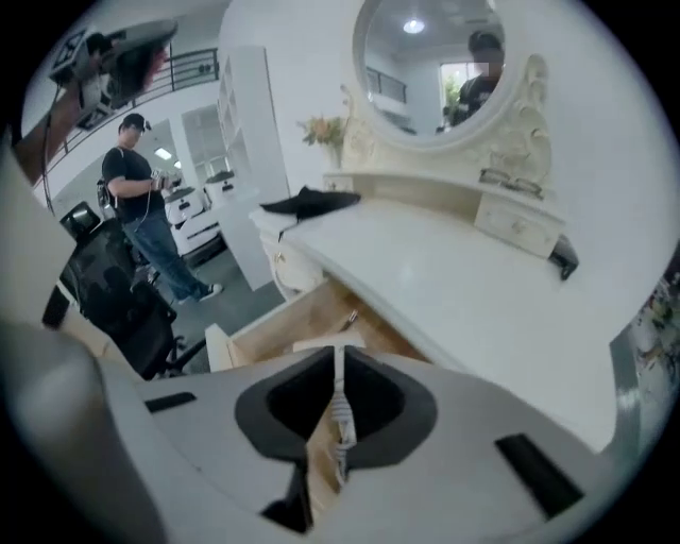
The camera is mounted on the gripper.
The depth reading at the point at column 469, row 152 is 281 millimeters.
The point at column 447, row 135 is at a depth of 298 millimeters.
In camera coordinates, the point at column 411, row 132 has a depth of 368 millimeters.
